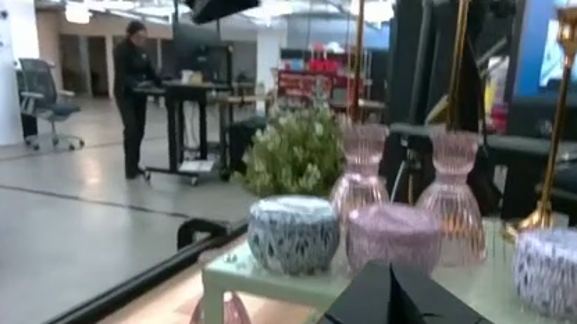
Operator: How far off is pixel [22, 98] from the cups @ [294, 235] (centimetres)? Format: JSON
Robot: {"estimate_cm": 480.6}
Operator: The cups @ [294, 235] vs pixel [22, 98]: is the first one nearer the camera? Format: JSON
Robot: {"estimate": true}
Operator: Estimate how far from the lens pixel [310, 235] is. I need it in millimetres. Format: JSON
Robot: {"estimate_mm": 314}
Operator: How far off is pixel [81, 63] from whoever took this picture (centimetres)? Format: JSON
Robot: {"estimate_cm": 486.6}
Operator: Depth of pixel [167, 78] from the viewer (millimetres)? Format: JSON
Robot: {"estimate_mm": 3888}
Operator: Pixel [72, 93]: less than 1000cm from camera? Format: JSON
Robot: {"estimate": true}
